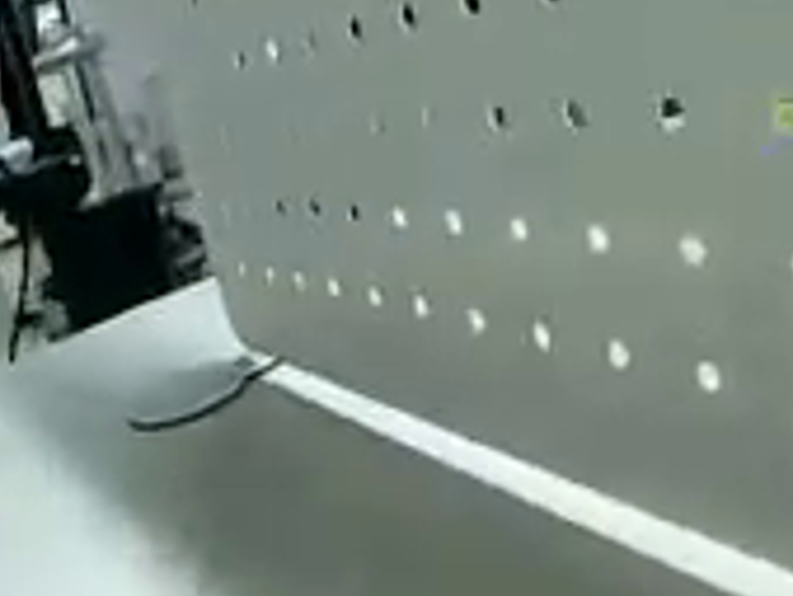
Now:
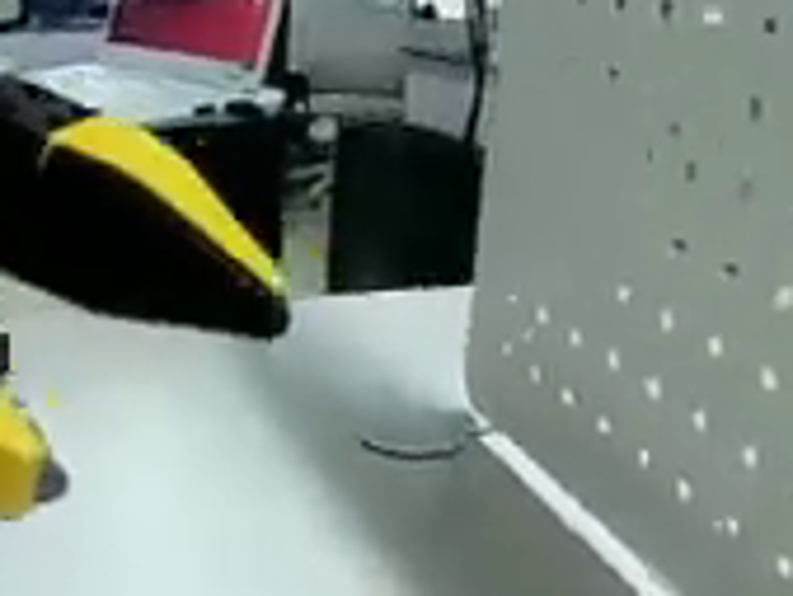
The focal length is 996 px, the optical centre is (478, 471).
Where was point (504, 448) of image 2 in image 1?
[291, 378]
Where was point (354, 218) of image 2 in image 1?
hidden
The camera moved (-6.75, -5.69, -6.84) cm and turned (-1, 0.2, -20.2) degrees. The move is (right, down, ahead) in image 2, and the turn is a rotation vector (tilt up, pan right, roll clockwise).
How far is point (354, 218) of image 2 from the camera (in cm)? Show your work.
Match in image 1: hidden, so can't triangulate
Depth ≈ 271.8 cm
